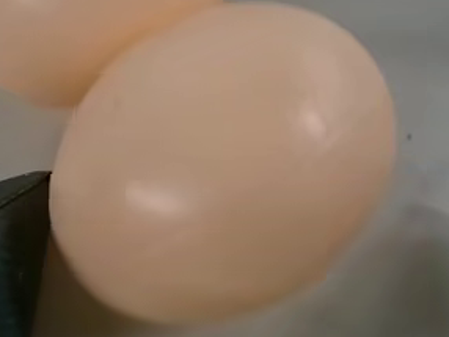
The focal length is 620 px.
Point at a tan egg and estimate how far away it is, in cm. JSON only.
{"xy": [223, 163], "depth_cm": 7.0}
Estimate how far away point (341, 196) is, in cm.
7.3
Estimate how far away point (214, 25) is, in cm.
8.0
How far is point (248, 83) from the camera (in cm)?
7.4
